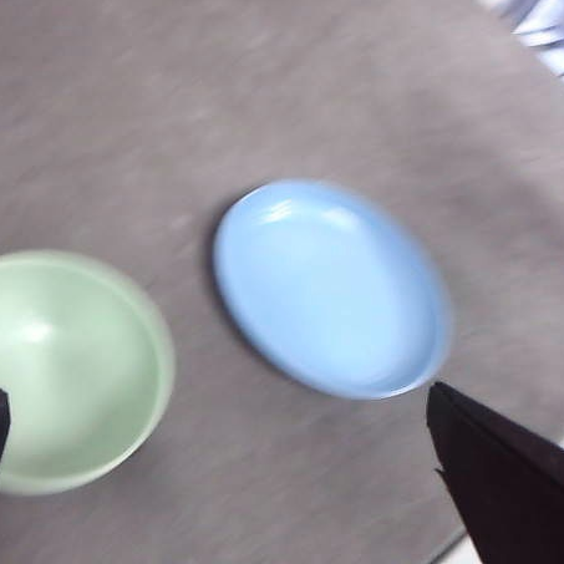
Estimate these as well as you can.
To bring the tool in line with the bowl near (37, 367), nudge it left.
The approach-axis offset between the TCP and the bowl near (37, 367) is 20.4 centimeters.
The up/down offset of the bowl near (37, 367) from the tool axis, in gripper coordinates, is 11.2 centimeters down.
